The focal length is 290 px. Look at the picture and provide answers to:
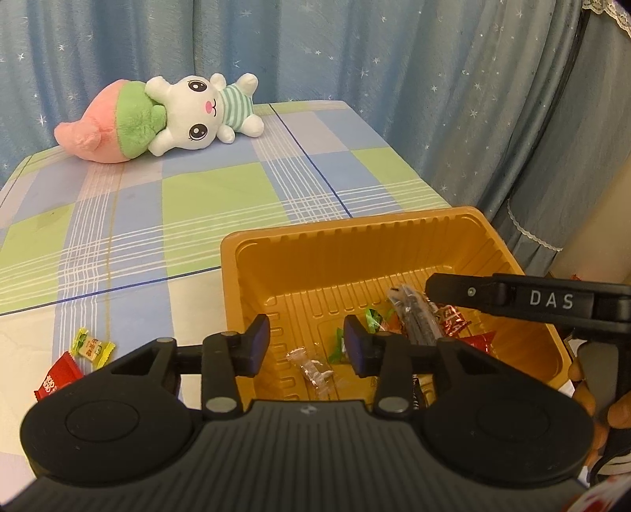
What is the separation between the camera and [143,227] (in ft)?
1.048

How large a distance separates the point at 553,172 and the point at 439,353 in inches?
46.46

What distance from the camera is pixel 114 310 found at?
0.811 ft

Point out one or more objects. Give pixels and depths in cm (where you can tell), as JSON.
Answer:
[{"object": "clear-wrapped candy", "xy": [313, 368]}, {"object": "red packet", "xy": [56, 380]}, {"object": "clear wrapper", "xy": [414, 315]}, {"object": "yellow-green candy", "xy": [91, 348], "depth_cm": 20.7}, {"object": "orange plastic tray", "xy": [315, 240], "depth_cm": 25.5}]

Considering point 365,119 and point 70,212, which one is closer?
point 70,212

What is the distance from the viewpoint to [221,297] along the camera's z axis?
0.898ft

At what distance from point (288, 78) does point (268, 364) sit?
2.035 ft

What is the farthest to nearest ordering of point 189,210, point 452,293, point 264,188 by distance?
1. point 264,188
2. point 189,210
3. point 452,293

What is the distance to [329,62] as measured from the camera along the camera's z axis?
581 mm

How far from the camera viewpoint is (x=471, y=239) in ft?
0.957

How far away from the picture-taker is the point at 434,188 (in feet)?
3.959

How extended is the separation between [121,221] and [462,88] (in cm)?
105.0

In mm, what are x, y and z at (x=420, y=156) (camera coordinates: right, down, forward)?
(355, -294, 852)

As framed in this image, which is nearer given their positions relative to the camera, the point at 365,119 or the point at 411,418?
the point at 411,418

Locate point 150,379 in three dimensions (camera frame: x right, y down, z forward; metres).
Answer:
(-0.043, 0.035, 0.067)

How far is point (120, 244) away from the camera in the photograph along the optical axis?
0.300 meters

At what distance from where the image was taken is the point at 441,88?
2.191 feet

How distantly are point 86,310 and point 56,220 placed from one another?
0.615 ft
